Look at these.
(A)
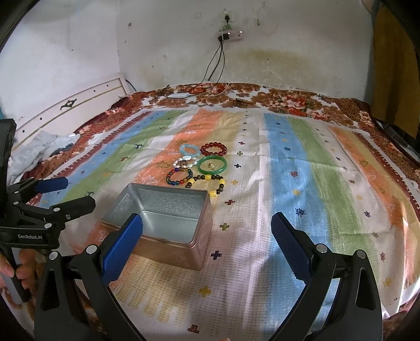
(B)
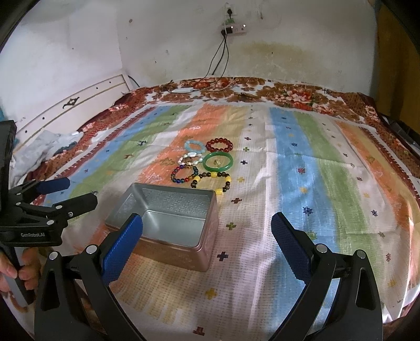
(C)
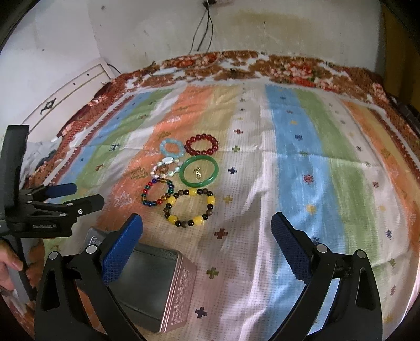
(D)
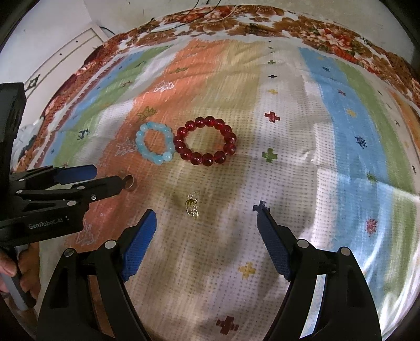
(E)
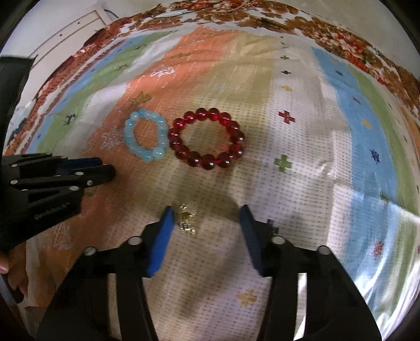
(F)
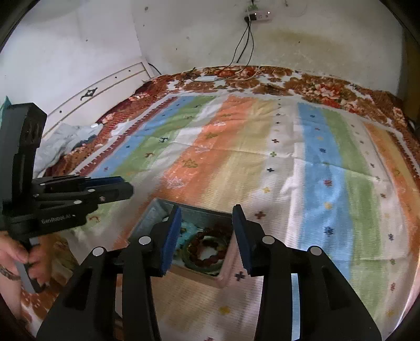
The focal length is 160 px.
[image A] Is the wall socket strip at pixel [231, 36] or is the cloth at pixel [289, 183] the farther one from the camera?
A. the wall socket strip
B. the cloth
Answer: A. the wall socket strip
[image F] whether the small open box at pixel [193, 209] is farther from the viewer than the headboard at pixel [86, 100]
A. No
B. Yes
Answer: A. No
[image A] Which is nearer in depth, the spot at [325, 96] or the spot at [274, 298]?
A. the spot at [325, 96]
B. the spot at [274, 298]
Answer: B. the spot at [274, 298]
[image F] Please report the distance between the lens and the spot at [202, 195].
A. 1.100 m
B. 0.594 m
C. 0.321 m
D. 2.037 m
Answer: C. 0.321 m
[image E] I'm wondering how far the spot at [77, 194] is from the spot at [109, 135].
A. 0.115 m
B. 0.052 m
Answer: A. 0.115 m
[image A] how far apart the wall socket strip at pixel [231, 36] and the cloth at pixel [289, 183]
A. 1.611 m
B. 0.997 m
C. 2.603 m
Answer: B. 0.997 m
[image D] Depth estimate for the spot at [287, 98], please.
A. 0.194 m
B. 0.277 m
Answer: A. 0.194 m
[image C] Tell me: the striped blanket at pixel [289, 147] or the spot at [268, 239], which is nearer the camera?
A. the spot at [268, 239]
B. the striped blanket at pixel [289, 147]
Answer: A. the spot at [268, 239]
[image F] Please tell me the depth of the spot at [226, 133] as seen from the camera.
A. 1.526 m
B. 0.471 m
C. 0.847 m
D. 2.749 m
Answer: B. 0.471 m
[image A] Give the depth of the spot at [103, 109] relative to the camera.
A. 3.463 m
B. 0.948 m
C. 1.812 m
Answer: B. 0.948 m
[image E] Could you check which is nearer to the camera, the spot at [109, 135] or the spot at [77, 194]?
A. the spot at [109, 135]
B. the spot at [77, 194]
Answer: B. the spot at [77, 194]
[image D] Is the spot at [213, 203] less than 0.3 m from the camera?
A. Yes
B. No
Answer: A. Yes
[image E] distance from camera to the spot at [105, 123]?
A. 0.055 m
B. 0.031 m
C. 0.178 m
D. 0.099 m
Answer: C. 0.178 m
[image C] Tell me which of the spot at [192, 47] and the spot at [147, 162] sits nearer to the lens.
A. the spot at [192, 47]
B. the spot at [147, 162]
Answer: B. the spot at [147, 162]
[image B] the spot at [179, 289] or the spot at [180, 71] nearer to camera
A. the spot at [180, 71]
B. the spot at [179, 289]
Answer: B. the spot at [179, 289]
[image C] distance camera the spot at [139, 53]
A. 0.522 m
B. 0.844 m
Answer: B. 0.844 m
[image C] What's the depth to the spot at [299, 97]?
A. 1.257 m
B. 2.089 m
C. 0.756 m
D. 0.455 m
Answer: D. 0.455 m
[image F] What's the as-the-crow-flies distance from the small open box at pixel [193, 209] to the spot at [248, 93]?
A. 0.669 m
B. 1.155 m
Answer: A. 0.669 m
